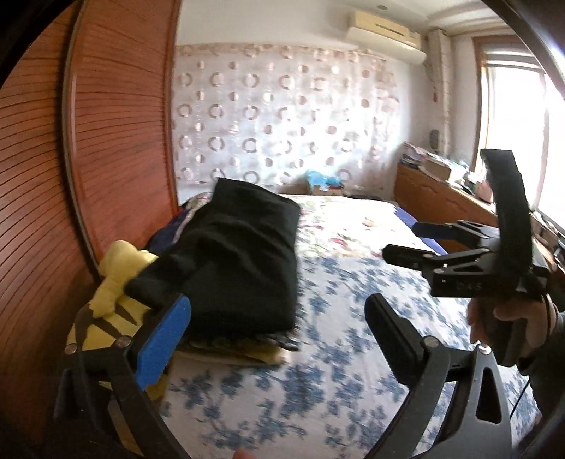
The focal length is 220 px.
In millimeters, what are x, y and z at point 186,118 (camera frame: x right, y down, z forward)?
(-804, -1074, 1609)

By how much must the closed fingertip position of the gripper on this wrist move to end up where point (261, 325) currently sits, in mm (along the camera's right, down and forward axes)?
(-14, 38, 47)

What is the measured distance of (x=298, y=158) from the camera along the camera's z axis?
6.107 ft

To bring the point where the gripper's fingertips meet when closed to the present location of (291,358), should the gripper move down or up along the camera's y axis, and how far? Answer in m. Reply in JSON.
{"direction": "down", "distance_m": 0.087}

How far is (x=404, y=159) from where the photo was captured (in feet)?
6.023

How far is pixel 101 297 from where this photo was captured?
29.7cm

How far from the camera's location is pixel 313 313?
25.5 cm

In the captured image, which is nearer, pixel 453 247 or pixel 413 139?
pixel 453 247

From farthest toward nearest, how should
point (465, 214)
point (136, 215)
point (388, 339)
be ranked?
point (465, 214) → point (136, 215) → point (388, 339)

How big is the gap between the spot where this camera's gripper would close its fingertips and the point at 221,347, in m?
0.088

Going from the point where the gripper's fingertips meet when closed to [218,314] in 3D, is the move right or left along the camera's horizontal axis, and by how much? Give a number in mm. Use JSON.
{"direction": "left", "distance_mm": 49}

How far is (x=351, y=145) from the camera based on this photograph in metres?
1.811

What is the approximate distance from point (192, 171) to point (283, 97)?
104.7 centimetres

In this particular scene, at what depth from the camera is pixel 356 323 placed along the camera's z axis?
0.241m

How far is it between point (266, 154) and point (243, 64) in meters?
0.873

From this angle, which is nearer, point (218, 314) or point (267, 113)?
point (218, 314)

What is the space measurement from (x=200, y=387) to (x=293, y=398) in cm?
8.9

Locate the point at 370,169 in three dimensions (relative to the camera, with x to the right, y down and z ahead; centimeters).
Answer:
(90.7, -68.0, 192.4)

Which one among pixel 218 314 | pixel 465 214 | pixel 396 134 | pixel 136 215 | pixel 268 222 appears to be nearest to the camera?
pixel 218 314

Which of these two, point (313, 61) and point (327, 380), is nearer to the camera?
point (327, 380)

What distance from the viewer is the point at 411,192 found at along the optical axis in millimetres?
1757

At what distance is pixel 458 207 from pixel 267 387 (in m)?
1.752

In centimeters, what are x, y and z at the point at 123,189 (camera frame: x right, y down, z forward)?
(-51.9, -16.8, 59.4)

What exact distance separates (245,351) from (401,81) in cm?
244.1

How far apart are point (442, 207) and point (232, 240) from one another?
179.6 centimetres

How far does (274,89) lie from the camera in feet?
5.059

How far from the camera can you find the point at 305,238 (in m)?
0.922
